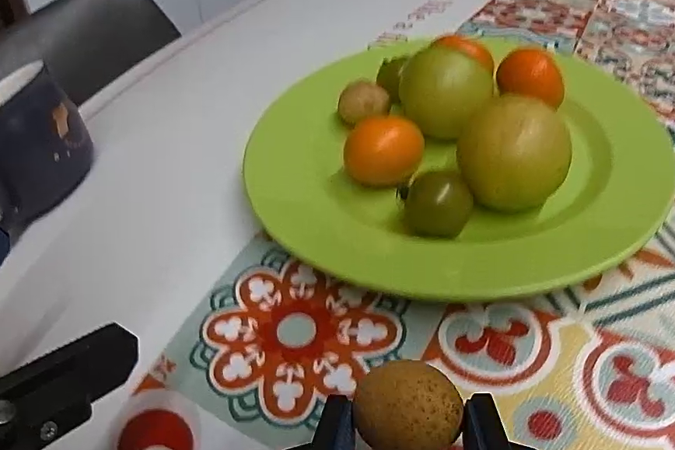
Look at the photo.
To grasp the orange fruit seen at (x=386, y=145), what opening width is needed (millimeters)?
36mm

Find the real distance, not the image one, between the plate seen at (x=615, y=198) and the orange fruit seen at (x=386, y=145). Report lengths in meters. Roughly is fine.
0.10m

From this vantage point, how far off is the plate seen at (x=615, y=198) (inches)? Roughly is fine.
8in

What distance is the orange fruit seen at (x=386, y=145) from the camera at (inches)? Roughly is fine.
8in

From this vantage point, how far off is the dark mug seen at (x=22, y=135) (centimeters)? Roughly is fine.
21cm

